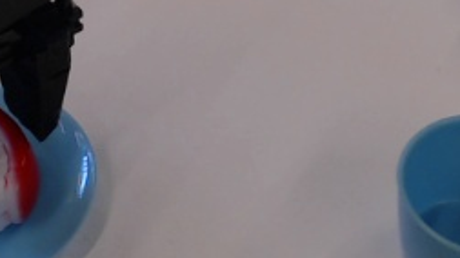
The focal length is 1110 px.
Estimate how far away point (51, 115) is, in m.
0.406
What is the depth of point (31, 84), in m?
0.392
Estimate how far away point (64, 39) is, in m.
0.381
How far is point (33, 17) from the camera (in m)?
0.379
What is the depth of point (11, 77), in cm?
40.7
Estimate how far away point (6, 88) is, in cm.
41.7
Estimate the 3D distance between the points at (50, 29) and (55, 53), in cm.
0.8
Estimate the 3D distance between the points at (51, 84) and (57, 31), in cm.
2.2
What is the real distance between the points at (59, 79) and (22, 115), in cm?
3.0
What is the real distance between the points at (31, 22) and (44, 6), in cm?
0.8
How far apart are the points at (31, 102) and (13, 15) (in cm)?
4.7
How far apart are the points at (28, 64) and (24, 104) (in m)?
0.030
